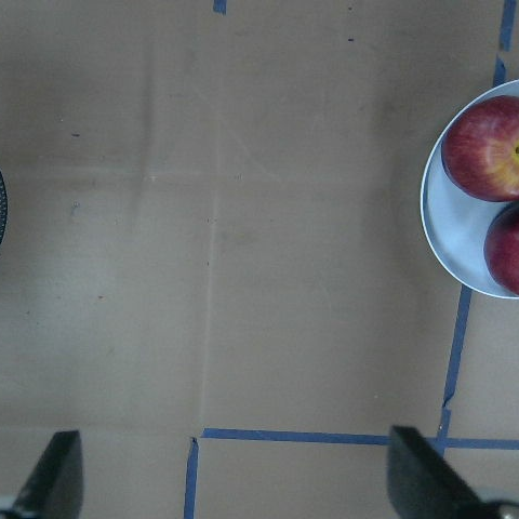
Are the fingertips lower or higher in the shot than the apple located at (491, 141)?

lower

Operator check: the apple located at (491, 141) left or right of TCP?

right

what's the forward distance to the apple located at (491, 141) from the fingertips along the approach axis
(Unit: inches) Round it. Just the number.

8

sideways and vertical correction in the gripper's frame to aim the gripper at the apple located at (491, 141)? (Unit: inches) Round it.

right by 8; up by 5

